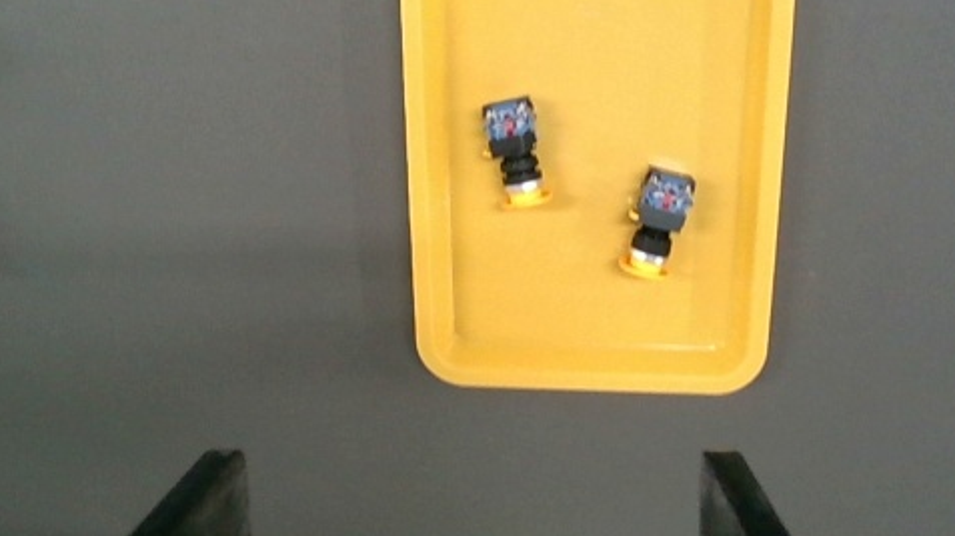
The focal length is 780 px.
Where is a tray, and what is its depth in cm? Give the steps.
Pixel: (587, 25)
Edge pixels: (407, 164), (781, 164)
Size in pixels = 781 - 407 = 374 px
Physical size ≈ 26.6 cm
Depth = focal length × physical size / size in pixels = 780 × 26.6 / 374 = 55.5 cm
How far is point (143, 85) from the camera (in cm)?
59.9
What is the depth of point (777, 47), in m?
0.523
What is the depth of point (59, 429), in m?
0.688
